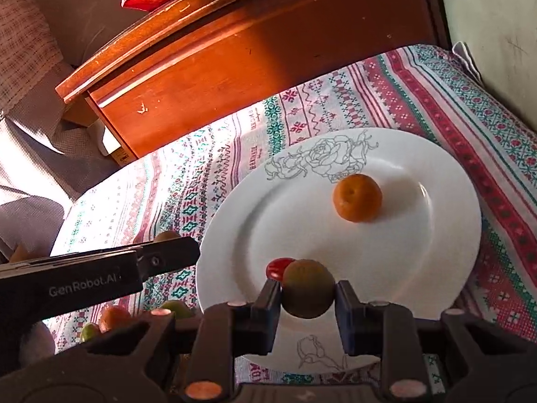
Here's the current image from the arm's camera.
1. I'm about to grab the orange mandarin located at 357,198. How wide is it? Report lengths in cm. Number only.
3.4
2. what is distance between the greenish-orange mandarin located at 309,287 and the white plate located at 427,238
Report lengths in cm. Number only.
10.2
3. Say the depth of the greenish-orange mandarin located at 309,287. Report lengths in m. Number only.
0.135
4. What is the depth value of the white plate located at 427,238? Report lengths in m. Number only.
0.205
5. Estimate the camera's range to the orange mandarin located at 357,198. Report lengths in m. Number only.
0.222
